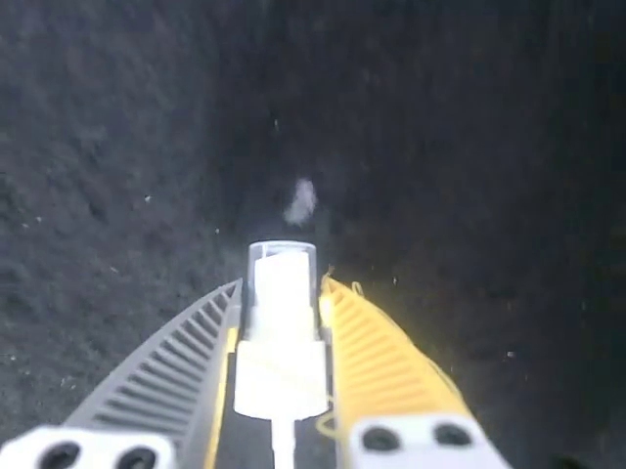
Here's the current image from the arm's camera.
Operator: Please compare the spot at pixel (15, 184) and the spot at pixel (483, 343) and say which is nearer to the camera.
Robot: the spot at pixel (15, 184)
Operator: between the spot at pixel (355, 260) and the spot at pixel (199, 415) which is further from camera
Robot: the spot at pixel (355, 260)
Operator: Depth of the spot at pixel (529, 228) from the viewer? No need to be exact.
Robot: 12 cm
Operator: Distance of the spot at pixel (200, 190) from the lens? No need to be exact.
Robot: 11 cm
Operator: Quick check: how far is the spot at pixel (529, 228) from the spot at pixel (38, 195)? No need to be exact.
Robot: 13 cm
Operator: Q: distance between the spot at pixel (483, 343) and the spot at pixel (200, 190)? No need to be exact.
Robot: 10 cm
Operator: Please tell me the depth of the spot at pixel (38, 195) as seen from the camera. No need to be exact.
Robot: 11 cm
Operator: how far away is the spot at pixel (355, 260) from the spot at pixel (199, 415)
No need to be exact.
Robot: 6 cm
